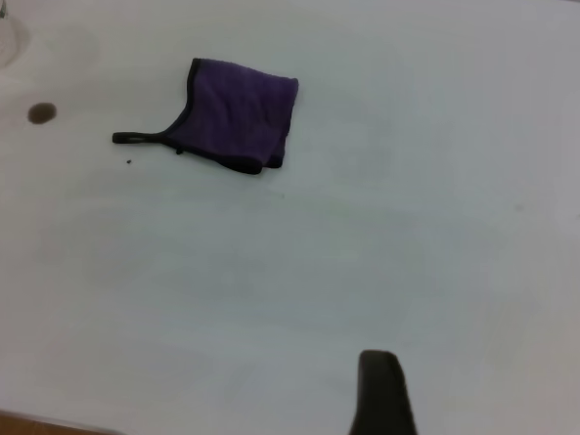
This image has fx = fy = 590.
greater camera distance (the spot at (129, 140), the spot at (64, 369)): the spot at (129, 140)
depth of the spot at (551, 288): 0.517 m
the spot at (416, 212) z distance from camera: 0.552 m
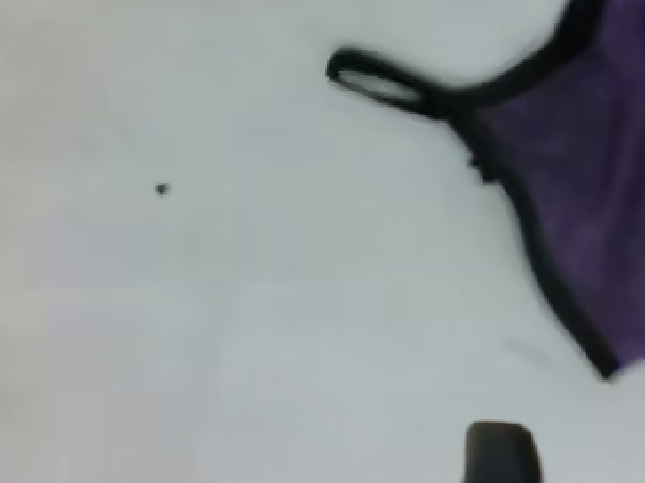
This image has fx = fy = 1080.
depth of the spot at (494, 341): 0.381 m
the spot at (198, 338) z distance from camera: 0.408 m
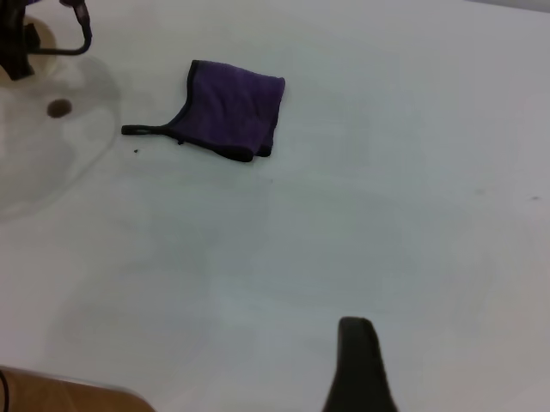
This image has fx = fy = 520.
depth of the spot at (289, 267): 0.505 m
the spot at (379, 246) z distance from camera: 0.519 m
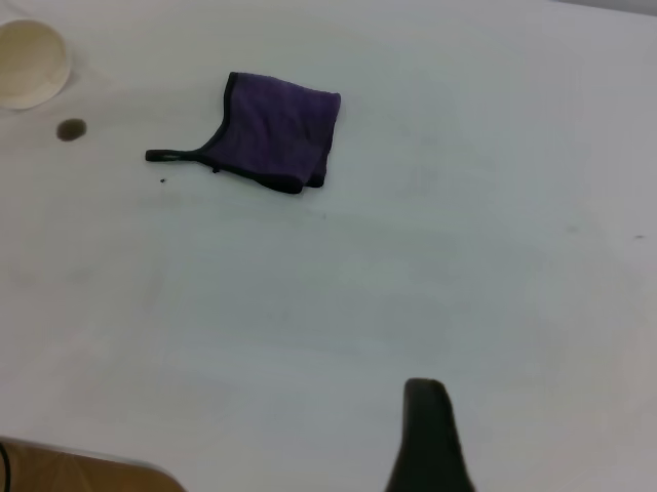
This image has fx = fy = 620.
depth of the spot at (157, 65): 0.644 m
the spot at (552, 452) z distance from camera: 0.457 m
